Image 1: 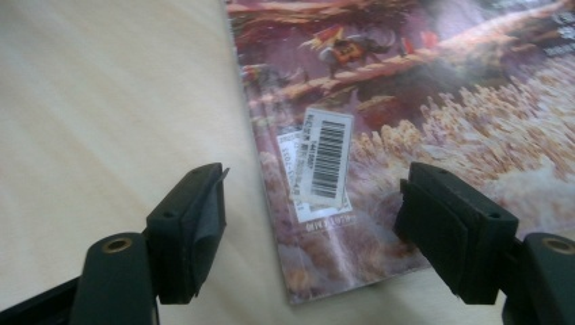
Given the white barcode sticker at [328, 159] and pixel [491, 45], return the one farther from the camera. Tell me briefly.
The more distant is pixel [491, 45].

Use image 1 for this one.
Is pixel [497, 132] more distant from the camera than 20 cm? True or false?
False.

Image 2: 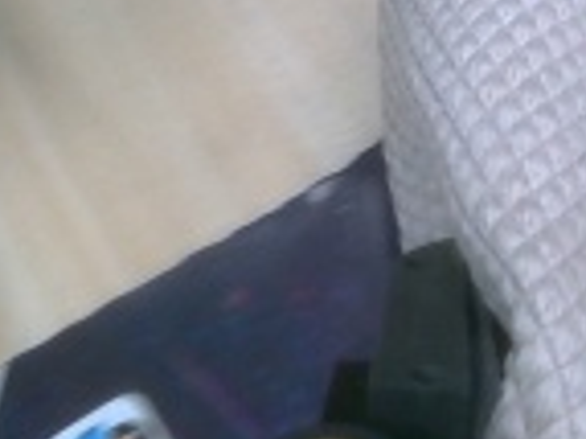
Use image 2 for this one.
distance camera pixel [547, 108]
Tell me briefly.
Approximately 8.2 cm.

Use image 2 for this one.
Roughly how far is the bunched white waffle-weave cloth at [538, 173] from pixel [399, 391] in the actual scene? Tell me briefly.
Straight line: 2.5 cm.

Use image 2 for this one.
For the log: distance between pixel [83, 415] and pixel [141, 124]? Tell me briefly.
Straight line: 4.9 cm.

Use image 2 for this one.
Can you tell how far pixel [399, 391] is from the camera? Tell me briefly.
It's 6.9 cm away.

